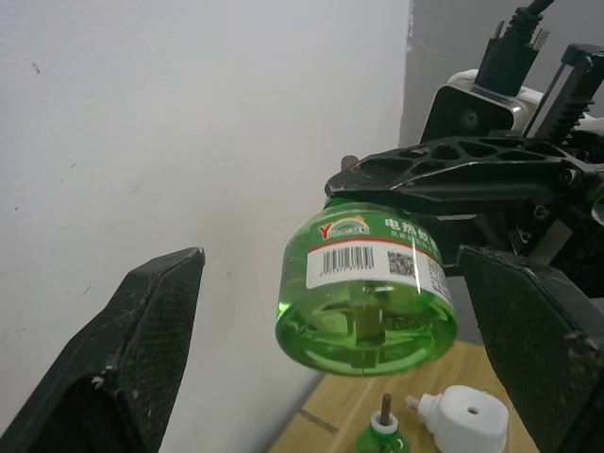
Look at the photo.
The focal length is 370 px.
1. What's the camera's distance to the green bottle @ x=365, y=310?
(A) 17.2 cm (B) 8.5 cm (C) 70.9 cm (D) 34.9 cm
(B)
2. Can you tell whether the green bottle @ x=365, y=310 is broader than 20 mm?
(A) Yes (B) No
(A)
